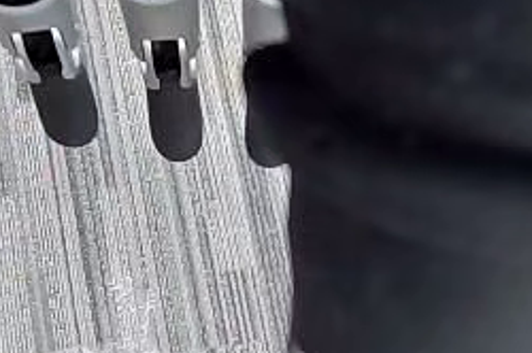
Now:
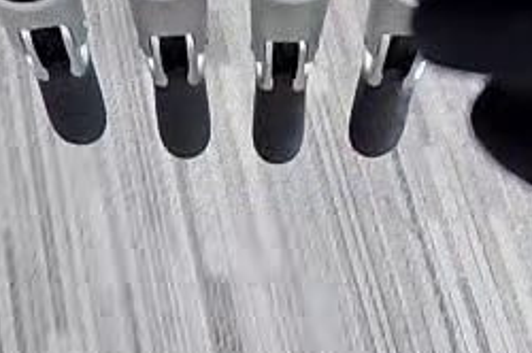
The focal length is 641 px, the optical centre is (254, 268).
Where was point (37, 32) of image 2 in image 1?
on the gripper
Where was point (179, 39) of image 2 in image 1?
on the gripper
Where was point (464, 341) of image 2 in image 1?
hidden
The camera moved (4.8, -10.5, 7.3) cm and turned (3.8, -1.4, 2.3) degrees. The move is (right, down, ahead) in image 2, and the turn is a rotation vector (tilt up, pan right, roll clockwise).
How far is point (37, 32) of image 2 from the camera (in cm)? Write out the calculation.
In image 1: it moves with the camera, so can't triangulate
Estimated depth ≈ 11.4 cm
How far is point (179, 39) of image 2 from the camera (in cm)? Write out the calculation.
In image 1: it moves with the camera, so can't triangulate
Estimated depth ≈ 13.6 cm
